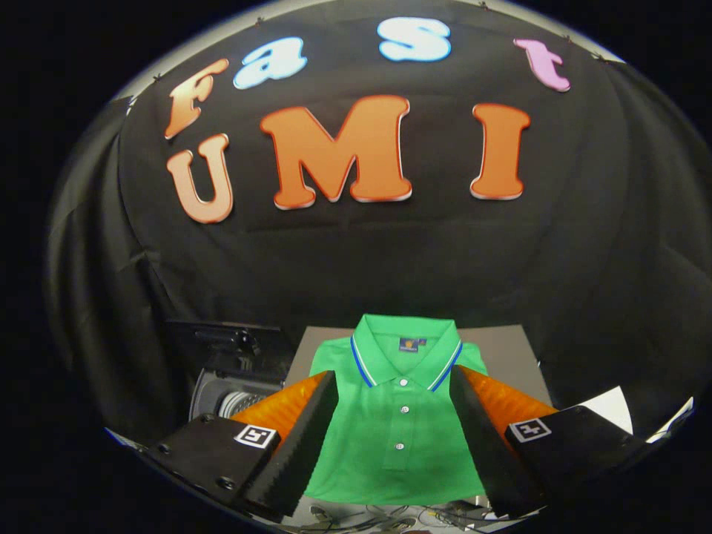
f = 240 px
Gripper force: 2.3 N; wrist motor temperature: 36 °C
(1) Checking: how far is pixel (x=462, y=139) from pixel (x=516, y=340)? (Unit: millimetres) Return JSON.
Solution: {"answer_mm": 510}
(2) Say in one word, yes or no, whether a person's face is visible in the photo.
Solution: No
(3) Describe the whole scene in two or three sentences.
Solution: A green polo shirt lies on a light-coloured surface, between the two black and orange fingers of a gripper. Behind it hangs a black cloth with colourful letters spelling "Fast UMI". Some cables can be seen near the bottom edge.
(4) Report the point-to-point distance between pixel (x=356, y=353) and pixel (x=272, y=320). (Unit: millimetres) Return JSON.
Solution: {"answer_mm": 672}
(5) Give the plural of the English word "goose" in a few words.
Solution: The plural is "geese".
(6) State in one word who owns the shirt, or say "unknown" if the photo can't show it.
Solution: Unknown
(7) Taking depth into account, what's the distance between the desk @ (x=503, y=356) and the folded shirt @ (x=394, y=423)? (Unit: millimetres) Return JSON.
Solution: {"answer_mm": 204}
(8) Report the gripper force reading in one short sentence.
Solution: The gripper force is 2.3 N.
